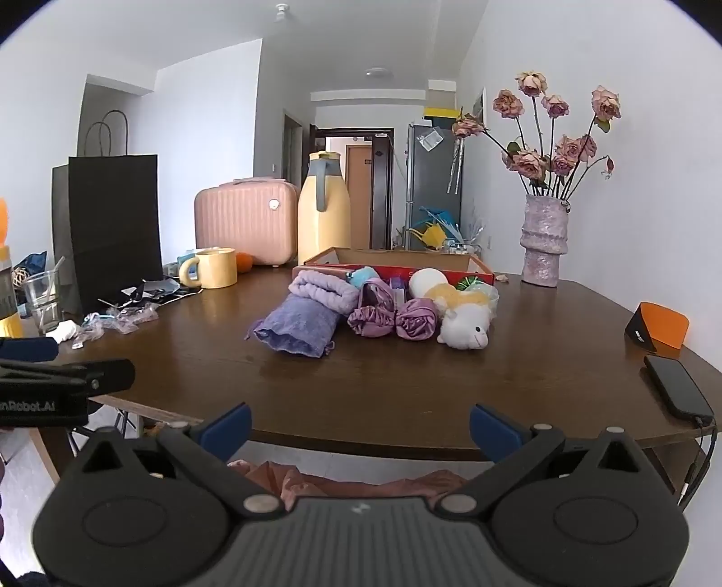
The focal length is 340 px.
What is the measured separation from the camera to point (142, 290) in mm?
535

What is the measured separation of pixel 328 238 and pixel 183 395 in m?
0.593

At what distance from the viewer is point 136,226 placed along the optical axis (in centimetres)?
60.5

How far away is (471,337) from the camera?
1.295 feet

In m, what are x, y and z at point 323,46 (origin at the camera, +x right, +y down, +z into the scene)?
(-0.404, -2.886, 2.558)

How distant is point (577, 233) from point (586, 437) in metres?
0.951

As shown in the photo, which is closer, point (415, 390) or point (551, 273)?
point (415, 390)

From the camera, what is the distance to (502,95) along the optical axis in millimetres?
595

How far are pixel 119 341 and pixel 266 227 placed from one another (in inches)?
21.29

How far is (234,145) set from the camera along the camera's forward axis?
269.3 centimetres

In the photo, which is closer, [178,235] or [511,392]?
[511,392]

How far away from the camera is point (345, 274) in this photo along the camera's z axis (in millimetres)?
509

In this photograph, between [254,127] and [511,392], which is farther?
[254,127]

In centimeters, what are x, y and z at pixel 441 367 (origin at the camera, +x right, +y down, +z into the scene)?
(8.9, 4.7, 37.1)

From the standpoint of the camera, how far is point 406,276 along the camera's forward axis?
553 mm

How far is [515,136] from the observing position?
1.477 metres

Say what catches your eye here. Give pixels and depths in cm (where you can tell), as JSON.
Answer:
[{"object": "rolled lilac towel", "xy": [323, 289], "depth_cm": 46.3}, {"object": "blue-violet drawstring pouch", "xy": [298, 332], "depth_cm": 38.4}, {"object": "white ball", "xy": [428, 280], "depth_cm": 51.3}, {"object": "phone", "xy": [677, 391]}, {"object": "red cardboard box", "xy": [451, 271]}, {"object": "blue soft toy", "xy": [363, 276]}]

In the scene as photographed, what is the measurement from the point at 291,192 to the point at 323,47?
3084 mm
